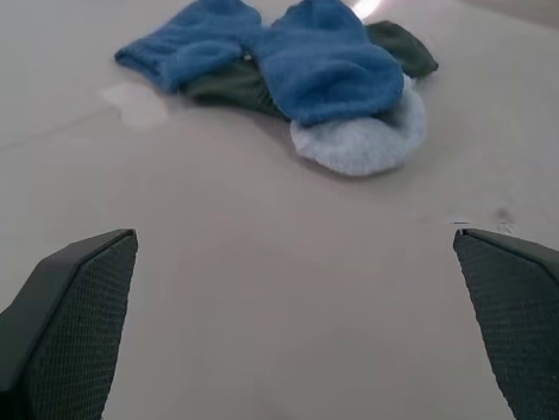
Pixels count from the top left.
When the surface at (337, 44) and the surface at (163, 220) are compared by distance to the camera, the closer is the surface at (163, 220).
distance from the surface at (163, 220) to the surface at (63, 334) is roughly 16 centimetres
Seen from the camera, of the surface at (440, 49) and the surface at (553, 301) the further one is the surface at (440, 49).
Measured from the camera, the closer of the surface at (548, 200) and the surface at (63, 334) is the surface at (63, 334).
The direct distance between the surface at (548, 200) and the surface at (440, 49) works out to 20 centimetres.
The distance from the surface at (337, 44) to the surface at (201, 148) is 12 centimetres.
The scene depth at the surface at (201, 148) is 27 centimetres.
